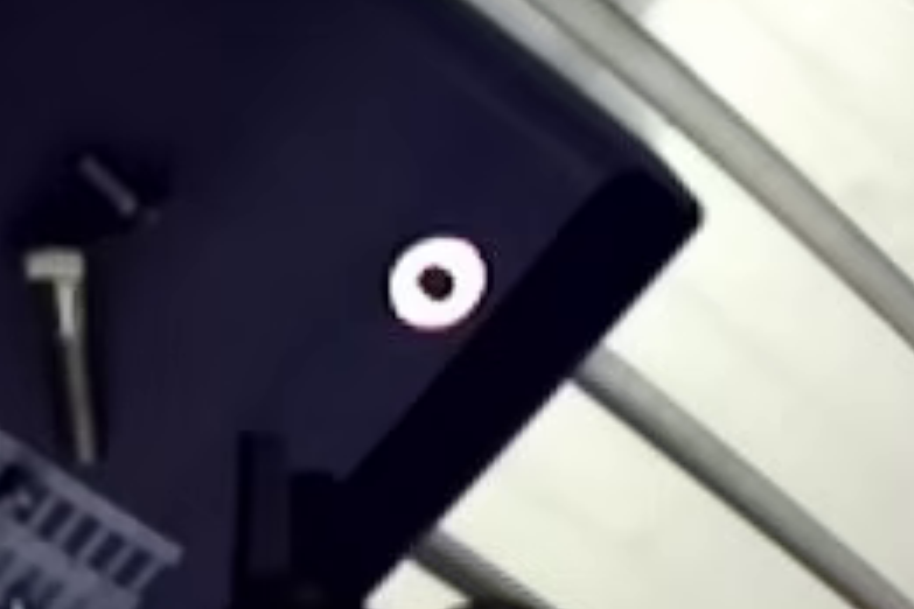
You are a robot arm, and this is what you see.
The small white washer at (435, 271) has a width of 1.7cm.
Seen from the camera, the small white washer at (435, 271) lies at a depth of 24.1cm.
